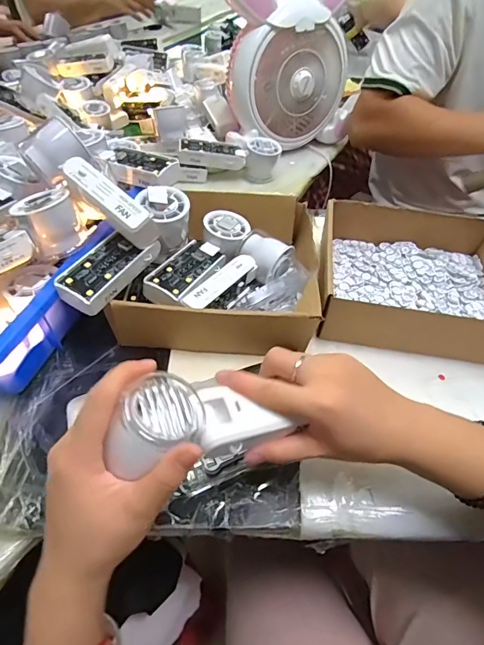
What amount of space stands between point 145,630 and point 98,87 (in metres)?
0.956

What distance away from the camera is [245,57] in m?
0.625

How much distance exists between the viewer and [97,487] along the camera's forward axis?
235mm

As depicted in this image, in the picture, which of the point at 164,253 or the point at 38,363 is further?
the point at 164,253

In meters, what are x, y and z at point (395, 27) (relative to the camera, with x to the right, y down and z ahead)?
(0.260, -0.498, 0.660)

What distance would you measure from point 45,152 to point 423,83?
0.611m

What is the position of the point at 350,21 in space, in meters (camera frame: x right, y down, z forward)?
(0.326, -0.907, 1.176)

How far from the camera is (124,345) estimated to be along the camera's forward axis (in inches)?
17.23

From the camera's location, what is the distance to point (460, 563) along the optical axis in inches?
16.21

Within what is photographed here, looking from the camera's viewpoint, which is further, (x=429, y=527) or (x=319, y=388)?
(x=429, y=527)

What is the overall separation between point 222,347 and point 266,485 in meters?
0.147

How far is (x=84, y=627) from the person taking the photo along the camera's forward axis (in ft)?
0.790

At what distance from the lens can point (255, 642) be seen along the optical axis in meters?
0.466

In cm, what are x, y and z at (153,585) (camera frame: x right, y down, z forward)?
(-10.4, 30.9, 48.5)

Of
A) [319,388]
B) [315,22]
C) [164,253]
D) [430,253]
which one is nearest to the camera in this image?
[319,388]

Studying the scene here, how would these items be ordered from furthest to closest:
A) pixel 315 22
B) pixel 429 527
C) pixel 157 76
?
pixel 157 76
pixel 315 22
pixel 429 527

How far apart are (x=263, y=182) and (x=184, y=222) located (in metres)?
0.309

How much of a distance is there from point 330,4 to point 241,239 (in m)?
0.482

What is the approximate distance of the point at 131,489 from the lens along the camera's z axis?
238mm

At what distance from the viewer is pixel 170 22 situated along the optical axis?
4.603 ft

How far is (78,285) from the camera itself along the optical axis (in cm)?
37.2

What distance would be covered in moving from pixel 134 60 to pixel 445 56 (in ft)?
2.061

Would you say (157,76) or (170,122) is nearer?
(170,122)
